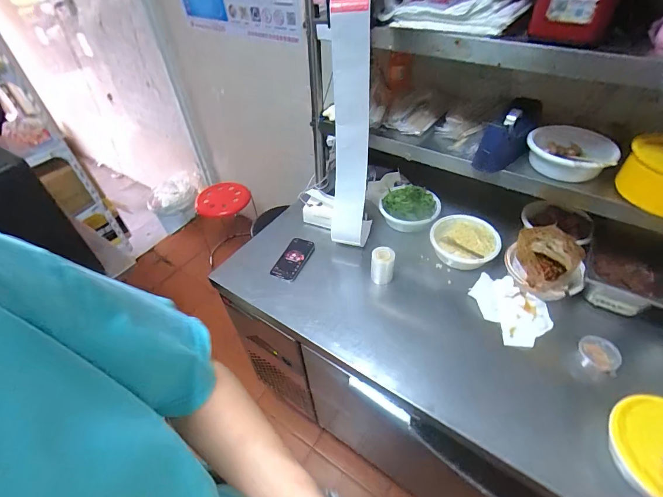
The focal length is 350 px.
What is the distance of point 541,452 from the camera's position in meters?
0.64

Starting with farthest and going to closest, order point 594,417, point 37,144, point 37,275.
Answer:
point 37,144, point 594,417, point 37,275

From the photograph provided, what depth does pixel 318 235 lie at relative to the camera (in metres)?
1.04

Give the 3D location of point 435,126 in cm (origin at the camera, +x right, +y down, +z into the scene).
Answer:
(27.1, -31.8, 91.2)

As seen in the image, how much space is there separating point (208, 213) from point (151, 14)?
44.82 inches

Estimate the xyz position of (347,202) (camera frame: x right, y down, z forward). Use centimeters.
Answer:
(4.4, -12.8, 97.0)

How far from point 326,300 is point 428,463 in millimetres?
701

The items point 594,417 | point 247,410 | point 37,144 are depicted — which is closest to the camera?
point 247,410

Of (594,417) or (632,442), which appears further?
(594,417)

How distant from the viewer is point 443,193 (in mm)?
1023

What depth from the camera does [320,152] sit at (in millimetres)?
1276

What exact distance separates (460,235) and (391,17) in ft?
1.77

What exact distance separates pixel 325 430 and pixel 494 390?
0.73 m

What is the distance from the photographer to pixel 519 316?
2.571ft

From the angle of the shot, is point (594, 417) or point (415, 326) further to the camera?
point (415, 326)

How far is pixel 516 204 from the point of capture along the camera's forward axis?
1.00m

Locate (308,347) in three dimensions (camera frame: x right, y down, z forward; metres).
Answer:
(-0.053, 0.228, 0.805)

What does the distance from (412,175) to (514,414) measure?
640mm

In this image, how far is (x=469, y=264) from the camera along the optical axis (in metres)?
0.87

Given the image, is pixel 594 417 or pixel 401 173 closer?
pixel 594 417

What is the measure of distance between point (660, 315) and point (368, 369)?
0.64m

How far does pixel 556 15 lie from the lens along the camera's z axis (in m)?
0.57

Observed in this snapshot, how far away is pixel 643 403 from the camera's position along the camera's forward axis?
58.0cm
